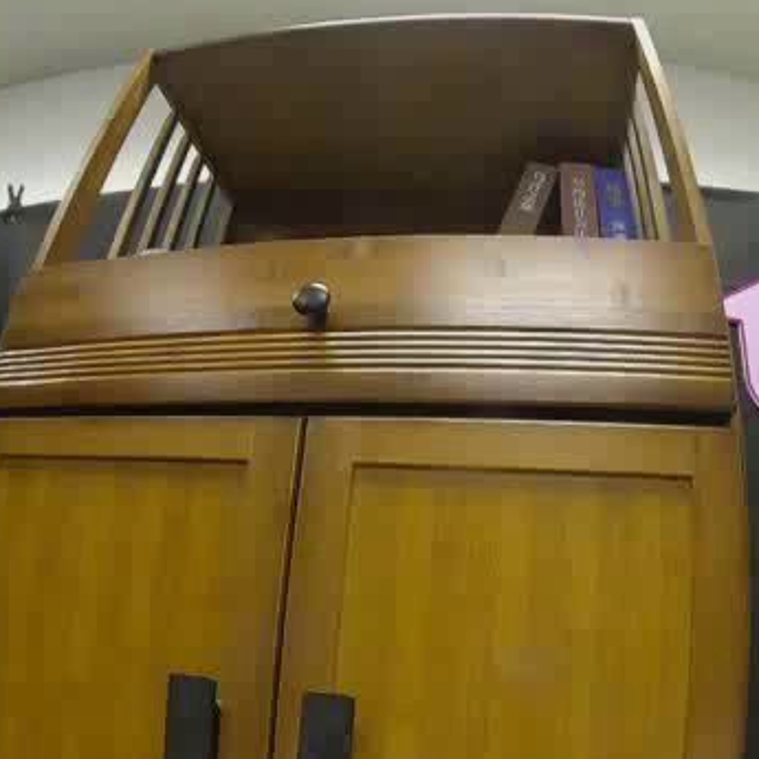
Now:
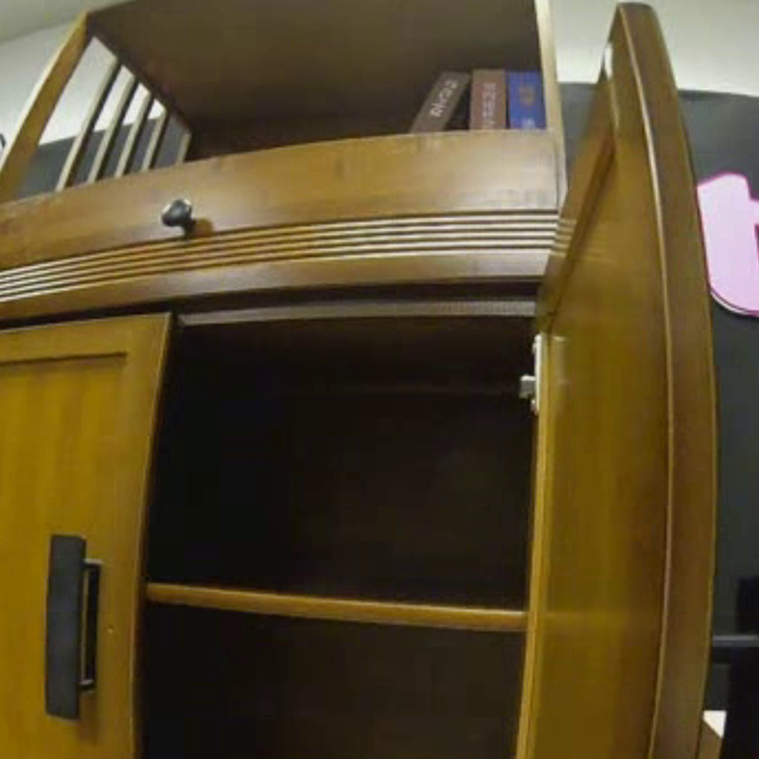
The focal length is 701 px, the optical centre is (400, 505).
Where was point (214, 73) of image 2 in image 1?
[283, 141]
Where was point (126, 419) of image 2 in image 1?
[240, 536]
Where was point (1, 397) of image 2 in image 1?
[74, 494]
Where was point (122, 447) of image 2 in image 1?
[243, 567]
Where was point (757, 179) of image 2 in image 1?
out of view
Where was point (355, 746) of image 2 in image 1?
out of view
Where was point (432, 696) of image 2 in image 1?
out of view
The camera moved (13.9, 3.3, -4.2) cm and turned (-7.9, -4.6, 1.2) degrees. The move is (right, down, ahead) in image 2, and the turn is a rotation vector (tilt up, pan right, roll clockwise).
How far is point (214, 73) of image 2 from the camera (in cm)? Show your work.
Match in image 1: (283, 141)
Lens distortion: too large to triangulate
Estimated depth: about 78.3 cm
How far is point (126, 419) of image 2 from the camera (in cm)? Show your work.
Match in image 1: (240, 536)
Lens distortion: too large to triangulate
Estimated depth: about 48.2 cm
